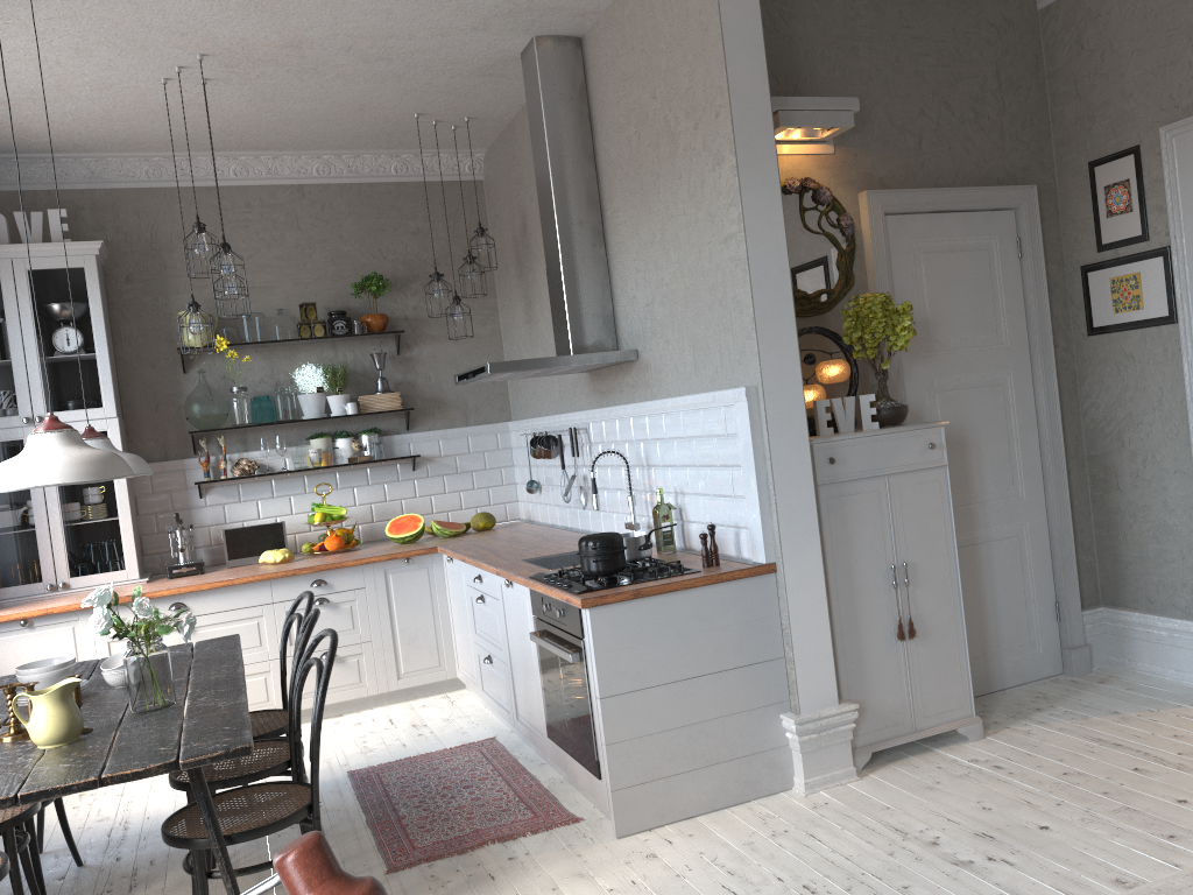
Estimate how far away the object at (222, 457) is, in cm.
616.5
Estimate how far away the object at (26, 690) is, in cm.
300.7
